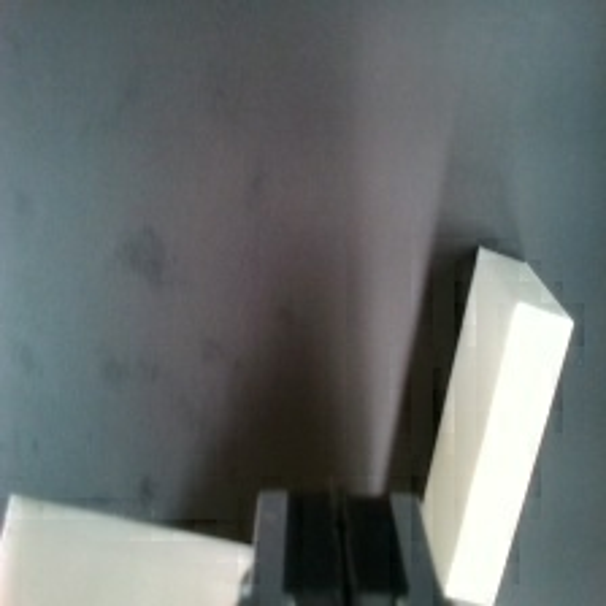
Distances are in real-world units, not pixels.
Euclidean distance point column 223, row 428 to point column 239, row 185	0.059 m
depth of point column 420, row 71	0.149 m
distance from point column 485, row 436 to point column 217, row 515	0.111 m
